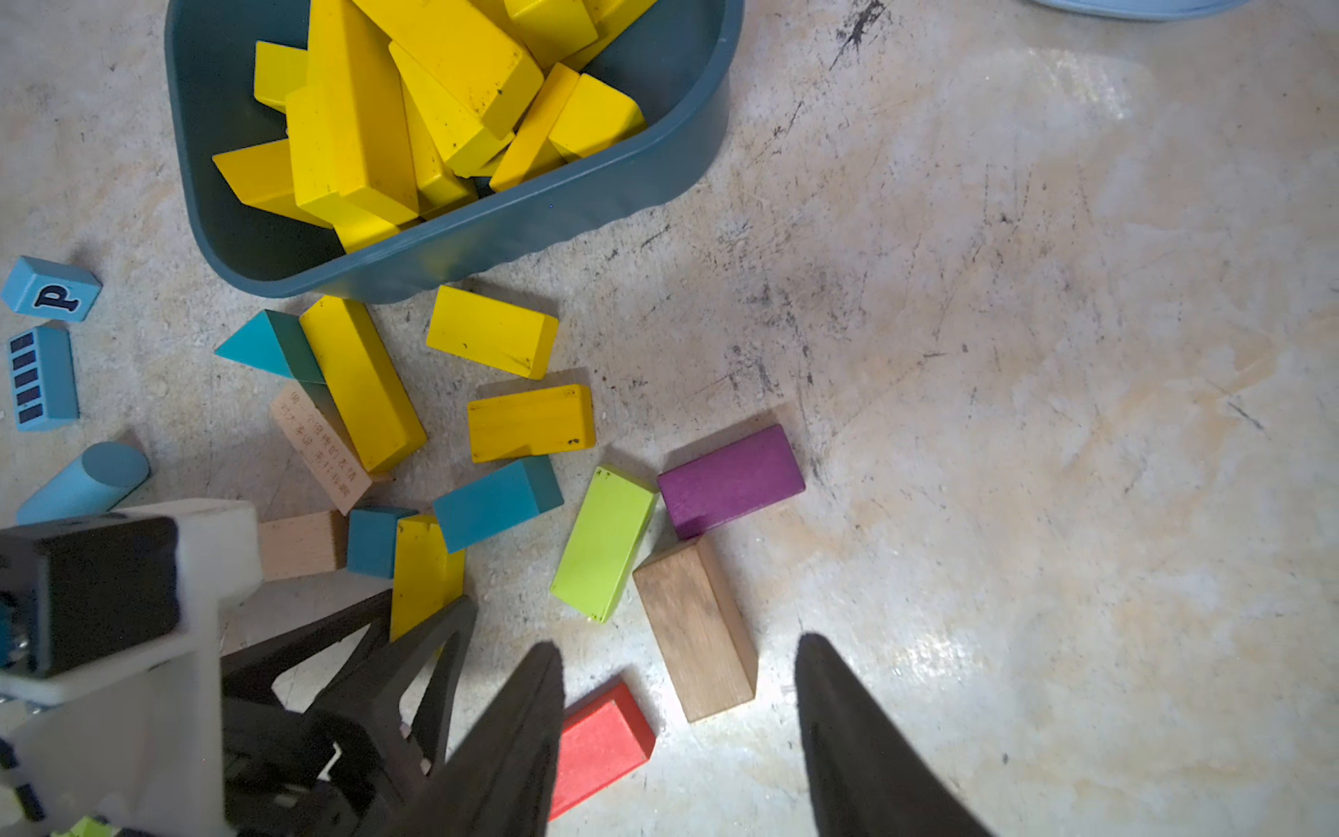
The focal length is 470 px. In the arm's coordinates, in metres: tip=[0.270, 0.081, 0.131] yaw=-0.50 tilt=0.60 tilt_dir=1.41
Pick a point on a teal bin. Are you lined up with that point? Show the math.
Teal bin: pixel (506, 232)
Spot straight below the gripper: (734, 559)
Error right in the image ≈ -0.090 m
Error up in the image ≈ 0.130 m
Image right, in the arm's axes = (cos(yaw), sin(yaw)) = (cos(-0.50), sin(-0.50)) = (0.878, -0.479)
Image up, in the arm's axes = (-sin(yaw), cos(yaw)) = (0.479, 0.878)
Move = error right · image right + error up · image up = -0.090 · (0.878, -0.479) + 0.130 · (0.479, 0.878) = (-0.017, 0.157) m
New position = tip + move = (0.270, 0.081) + (-0.017, 0.157) = (0.253, 0.238) m
Distance to move = √((-0.017)² + 0.157²) = 0.158 m
Lined up (within 0.02 m)? 0.158 ≥ 0.02, so no
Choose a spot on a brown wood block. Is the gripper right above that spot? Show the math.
Brown wood block: pixel (696, 622)
Spot straight below the gripper: (734, 559)
Error right in the image ≈ -0.013 m
Error up in the image ≈ -0.018 m
Image right, in the arm's axes = (cos(yaw), sin(yaw)) = (cos(-0.50), sin(-0.50)) = (0.878, -0.479)
Image up, in the arm's axes = (-sin(yaw), cos(yaw)) = (0.479, 0.878)
Move = error right · image right + error up · image up = -0.013 · (0.878, -0.479) + (-0.018) · (0.479, 0.878) = (-0.020, -0.010) m
New position = tip + move = (0.270, 0.081) + (-0.020, -0.010) = (0.250, 0.071) m
Distance to move = √((-0.020)² + (-0.010)²) = 0.022 m
Lined up (within 0.02 m)? 0.022 ≥ 0.02, so no
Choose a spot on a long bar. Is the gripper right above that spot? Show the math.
Long bar: pixel (362, 383)
Spot straight below the gripper: (734, 559)
Error right in the image ≈ -0.188 m
Error up in the image ≈ 0.077 m
Image right, in the arm's axes = (cos(yaw), sin(yaw)) = (cos(-0.50), sin(-0.50)) = (0.878, -0.479)
Image up, in the arm's axes = (-sin(yaw), cos(yaw)) = (0.479, 0.878)
Move = error right · image right + error up · image up = -0.188 · (0.878, -0.479) + 0.077 · (0.479, 0.878) = (-0.128, 0.158) m
New position = tip + move = (0.270, 0.081) + (-0.128, 0.158) = (0.142, 0.239) m
Distance to move = √((-0.128)² + 0.158²) = 0.203 m
Lined up (within 0.02 m)? 0.203 ≥ 0.02, so no
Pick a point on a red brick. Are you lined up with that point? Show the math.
Red brick: pixel (602, 745)
Spot straight below the gripper: (734, 559)
Error right in the image ≈ -0.058 m
Error up in the image ≈ -0.077 m
Image right, in the arm's axes = (cos(yaw), sin(yaw)) = (cos(-0.50), sin(-0.50)) = (0.878, -0.479)
Image up, in the arm's axes = (-sin(yaw), cos(yaw)) = (0.479, 0.878)
Move = error right · image right + error up · image up = -0.058 · (0.878, -0.479) + (-0.077) · (0.479, 0.878) = (-0.088, -0.040) m
New position = tip + move = (0.270, 0.081) + (-0.088, -0.040) = (0.182, 0.041) m
Distance to move = √((-0.088)² + (-0.040)²) = 0.097 m
Lined up (within 0.02 m)? 0.097 ≥ 0.02, so no
